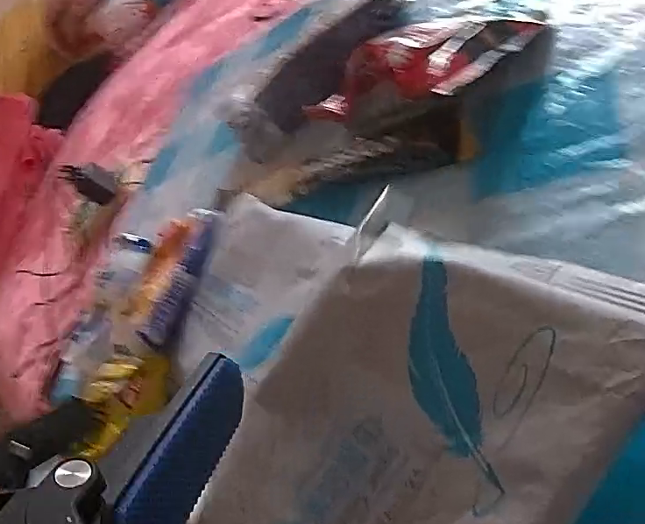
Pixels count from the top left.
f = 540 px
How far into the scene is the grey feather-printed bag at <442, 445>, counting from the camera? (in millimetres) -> ~103 millimetres
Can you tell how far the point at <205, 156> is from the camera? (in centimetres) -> ~38.3 centimetres
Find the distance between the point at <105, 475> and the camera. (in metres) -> ~0.082 metres
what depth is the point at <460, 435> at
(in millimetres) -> ~102 millimetres
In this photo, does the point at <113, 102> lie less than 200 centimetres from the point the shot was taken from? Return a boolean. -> true
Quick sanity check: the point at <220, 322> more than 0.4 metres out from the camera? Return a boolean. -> false
